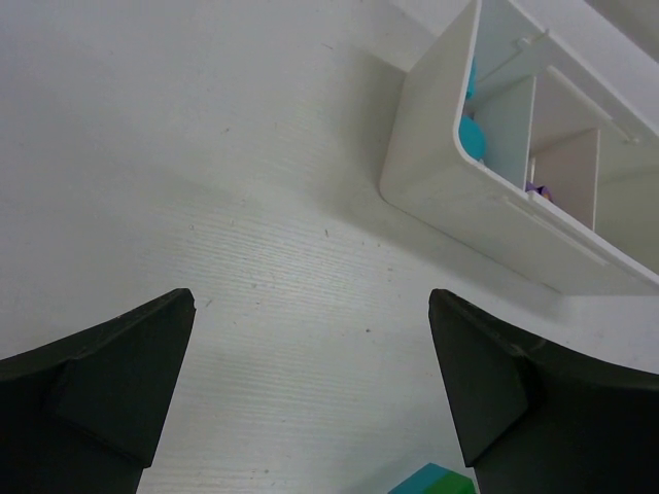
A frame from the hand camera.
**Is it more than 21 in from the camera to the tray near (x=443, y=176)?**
No.

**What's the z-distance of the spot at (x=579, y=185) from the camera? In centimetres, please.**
Approximately 33.8 cm.

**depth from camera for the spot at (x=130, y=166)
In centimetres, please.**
Approximately 22.4 cm.

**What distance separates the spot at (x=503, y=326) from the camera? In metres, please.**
Approximately 0.102 m.

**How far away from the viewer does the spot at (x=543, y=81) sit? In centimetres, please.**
Approximately 31.8 cm.

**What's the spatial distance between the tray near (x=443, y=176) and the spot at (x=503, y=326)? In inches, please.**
Approximately 6.2 in.

